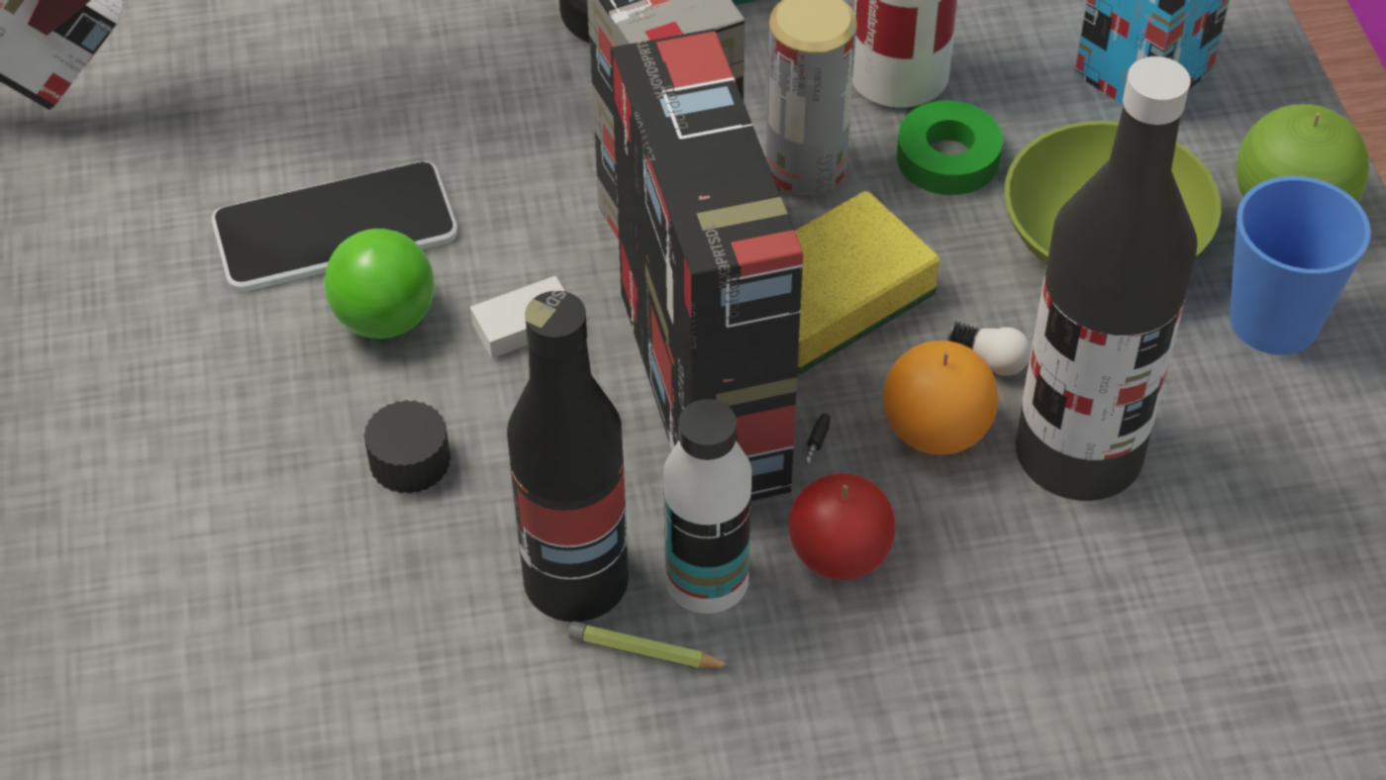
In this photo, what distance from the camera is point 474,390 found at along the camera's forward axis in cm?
138.4

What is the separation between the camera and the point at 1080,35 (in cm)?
157.7

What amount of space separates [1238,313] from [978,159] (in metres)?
0.198

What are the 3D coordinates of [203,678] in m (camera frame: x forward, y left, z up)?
(1.258, 0.269, -0.159)

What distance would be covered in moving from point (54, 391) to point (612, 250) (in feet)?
1.159

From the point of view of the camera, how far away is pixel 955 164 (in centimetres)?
147.4

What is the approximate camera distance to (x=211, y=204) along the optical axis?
58.28 inches

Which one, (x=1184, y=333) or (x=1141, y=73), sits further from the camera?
(x=1184, y=333)

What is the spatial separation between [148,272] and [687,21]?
39.3 centimetres

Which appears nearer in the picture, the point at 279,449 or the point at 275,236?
the point at 279,449

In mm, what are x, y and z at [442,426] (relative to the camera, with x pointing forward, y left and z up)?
(1332, 146, -21)

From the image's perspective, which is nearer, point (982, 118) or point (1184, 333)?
point (1184, 333)

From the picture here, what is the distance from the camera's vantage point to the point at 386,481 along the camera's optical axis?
133.3 cm

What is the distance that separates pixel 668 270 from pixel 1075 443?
0.839 feet

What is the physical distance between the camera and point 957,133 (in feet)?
4.943

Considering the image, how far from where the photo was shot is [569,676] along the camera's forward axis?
1.258 metres

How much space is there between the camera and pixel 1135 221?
116.7cm
